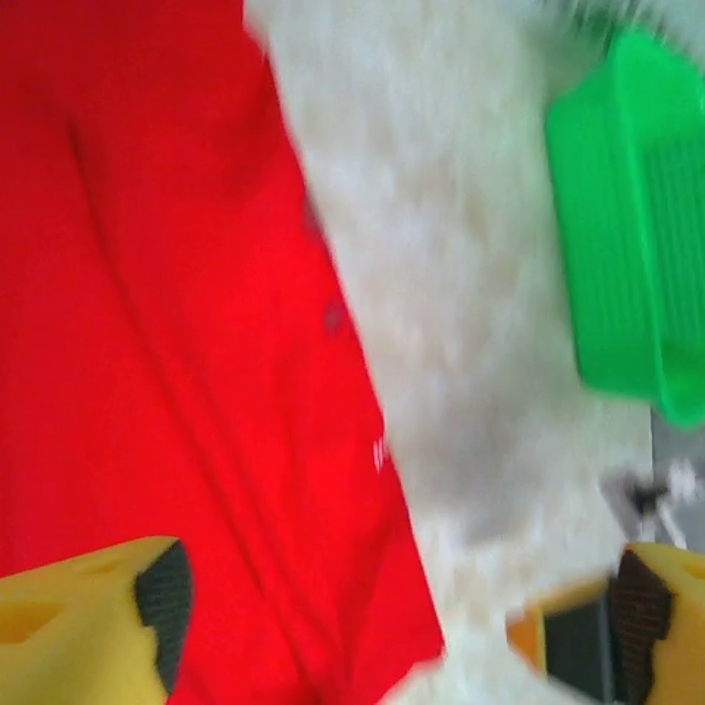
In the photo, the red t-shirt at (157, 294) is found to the left of the gripper.
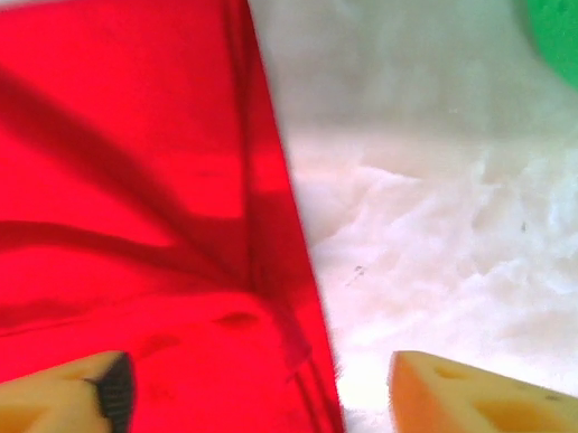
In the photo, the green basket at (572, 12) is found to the right of the gripper.
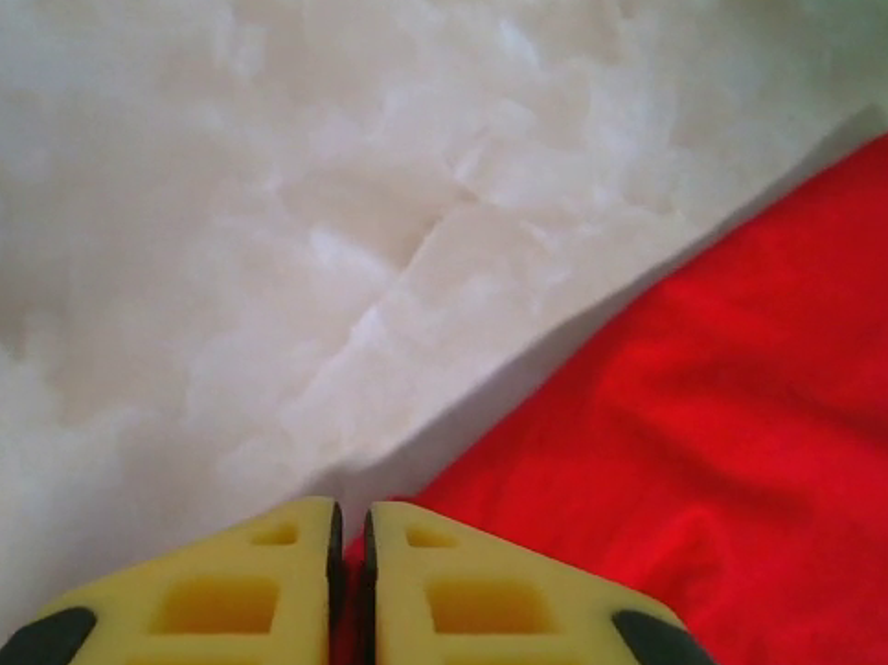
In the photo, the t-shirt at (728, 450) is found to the right of the gripper.
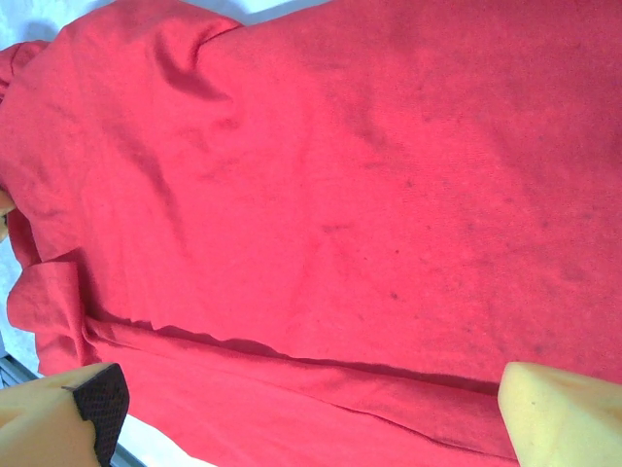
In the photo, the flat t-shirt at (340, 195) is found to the right of the gripper.
